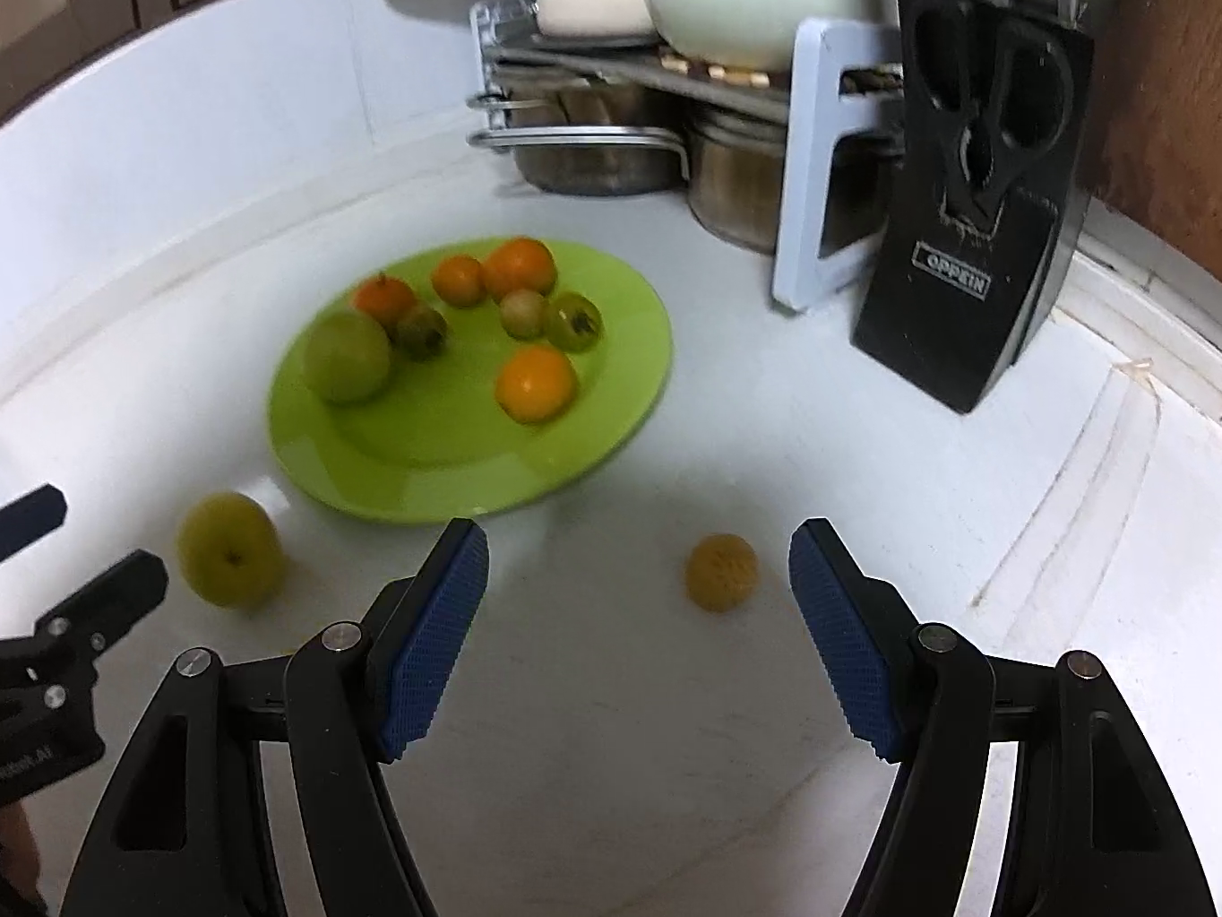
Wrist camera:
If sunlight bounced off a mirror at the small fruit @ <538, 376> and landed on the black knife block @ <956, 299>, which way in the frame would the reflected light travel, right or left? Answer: Right.
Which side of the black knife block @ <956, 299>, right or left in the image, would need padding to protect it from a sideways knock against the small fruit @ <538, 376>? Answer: Left.
